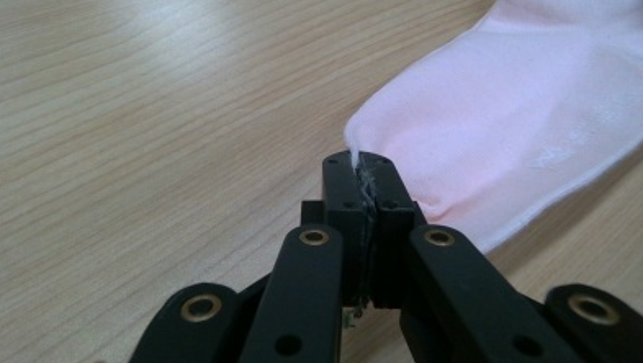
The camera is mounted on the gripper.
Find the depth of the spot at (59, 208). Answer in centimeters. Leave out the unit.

11

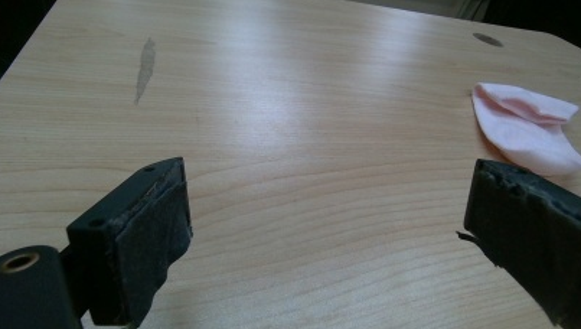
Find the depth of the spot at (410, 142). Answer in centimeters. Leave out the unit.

22

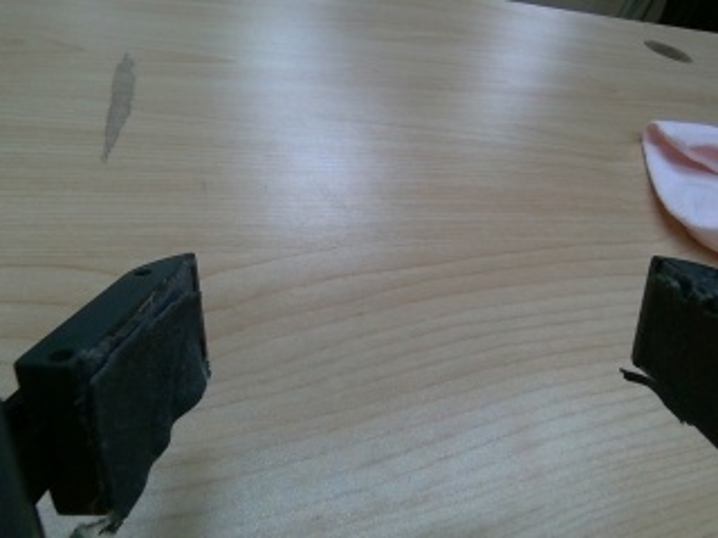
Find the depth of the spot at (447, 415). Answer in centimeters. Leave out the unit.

13

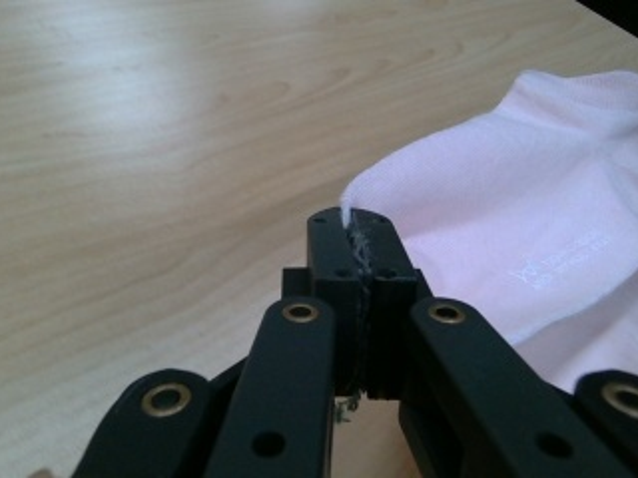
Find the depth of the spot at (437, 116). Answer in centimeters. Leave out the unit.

29

